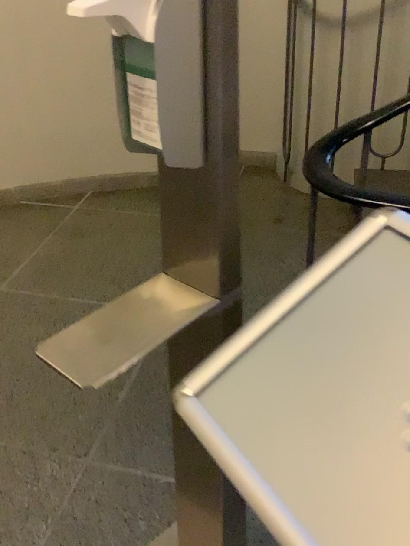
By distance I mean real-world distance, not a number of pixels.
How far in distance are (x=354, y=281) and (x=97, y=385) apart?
1.26ft

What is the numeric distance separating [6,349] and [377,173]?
186cm

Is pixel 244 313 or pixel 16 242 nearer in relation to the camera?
pixel 244 313

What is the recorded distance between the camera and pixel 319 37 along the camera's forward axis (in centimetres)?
319

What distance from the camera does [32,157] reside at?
3.23 meters

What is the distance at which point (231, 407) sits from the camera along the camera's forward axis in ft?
2.30

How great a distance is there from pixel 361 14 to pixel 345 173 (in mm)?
709

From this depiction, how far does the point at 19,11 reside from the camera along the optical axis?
2.89 meters

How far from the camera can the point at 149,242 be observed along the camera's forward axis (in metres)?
2.95

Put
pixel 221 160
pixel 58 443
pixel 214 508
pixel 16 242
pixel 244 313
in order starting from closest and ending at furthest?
pixel 221 160, pixel 214 508, pixel 244 313, pixel 58 443, pixel 16 242

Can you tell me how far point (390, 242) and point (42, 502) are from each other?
1.34 m

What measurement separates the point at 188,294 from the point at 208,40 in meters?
0.39

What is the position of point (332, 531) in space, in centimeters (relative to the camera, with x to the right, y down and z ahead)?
(10, 21, 58)

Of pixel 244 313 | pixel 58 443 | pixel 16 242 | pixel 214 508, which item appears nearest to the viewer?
pixel 214 508

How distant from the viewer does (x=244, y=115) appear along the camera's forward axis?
11.7 feet

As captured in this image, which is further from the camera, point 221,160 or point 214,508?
point 214,508

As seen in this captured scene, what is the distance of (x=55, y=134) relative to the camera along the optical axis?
10.5 feet

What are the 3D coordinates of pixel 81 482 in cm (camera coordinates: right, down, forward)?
(-33, 55, 182)

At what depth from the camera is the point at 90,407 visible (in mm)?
2056

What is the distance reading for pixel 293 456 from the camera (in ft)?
2.09

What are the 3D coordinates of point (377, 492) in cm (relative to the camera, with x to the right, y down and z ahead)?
(14, 18, 58)

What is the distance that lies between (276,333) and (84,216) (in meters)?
2.52
